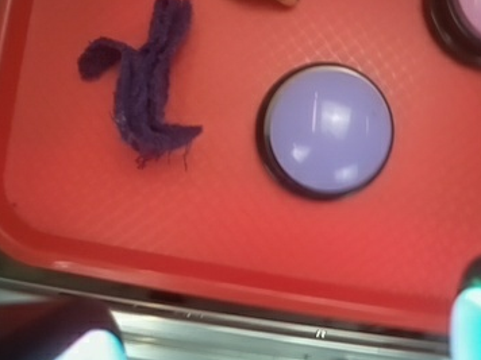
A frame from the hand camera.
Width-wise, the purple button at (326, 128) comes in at 7.7 centimeters.
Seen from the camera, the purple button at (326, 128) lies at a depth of 25.8 centimeters.
